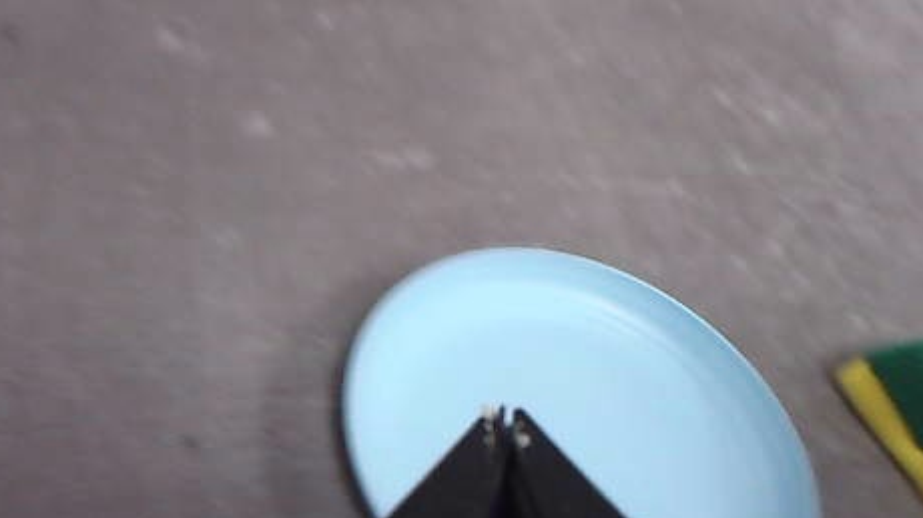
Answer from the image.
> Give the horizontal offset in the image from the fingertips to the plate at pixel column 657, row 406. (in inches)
right: 2.8 in
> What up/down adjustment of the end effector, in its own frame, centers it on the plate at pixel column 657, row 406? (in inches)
down: 5.5 in
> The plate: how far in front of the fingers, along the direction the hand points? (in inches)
10.0 in
